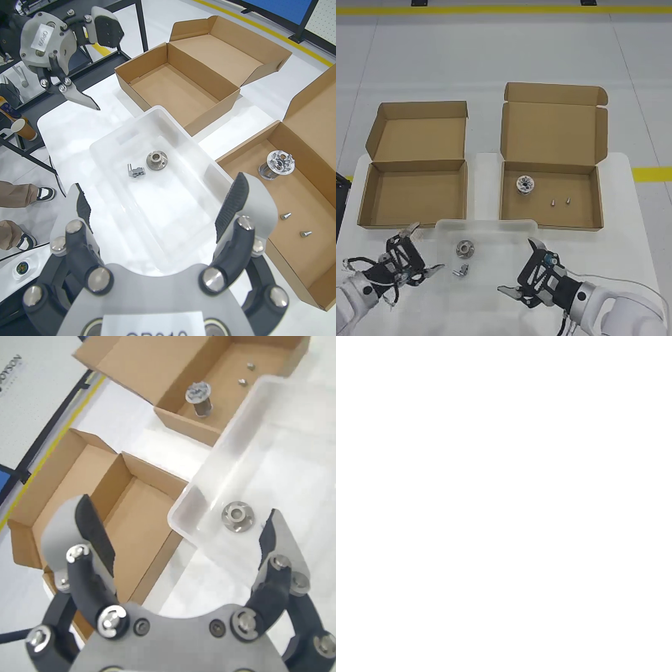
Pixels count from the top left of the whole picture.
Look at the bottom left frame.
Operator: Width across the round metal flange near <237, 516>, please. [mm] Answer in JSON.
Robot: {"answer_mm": 55}
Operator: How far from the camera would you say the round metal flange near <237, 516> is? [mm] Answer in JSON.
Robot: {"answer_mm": 313}
